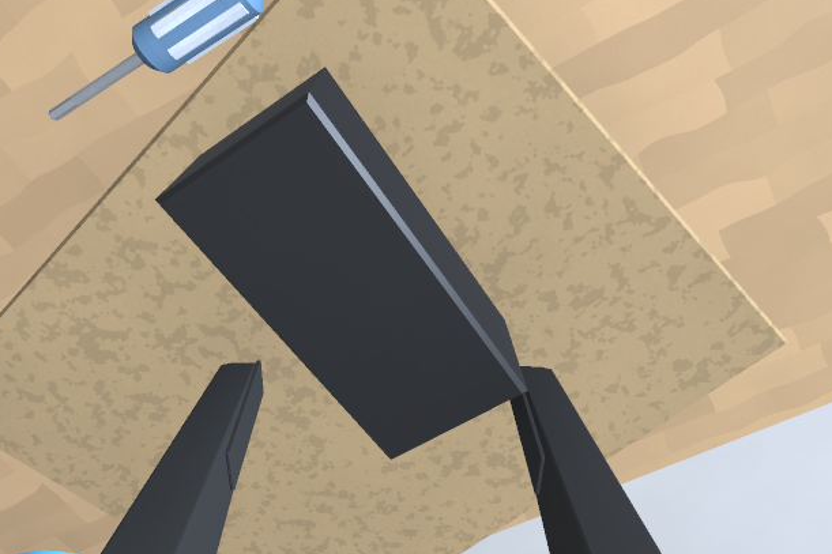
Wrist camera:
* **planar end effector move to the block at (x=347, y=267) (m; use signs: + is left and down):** +0.006, -0.031
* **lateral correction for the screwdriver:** left
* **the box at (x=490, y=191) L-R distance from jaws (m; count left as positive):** -0.021
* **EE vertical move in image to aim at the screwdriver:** up
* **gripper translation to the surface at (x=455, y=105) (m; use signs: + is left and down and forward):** -0.013, -0.052, +0.014
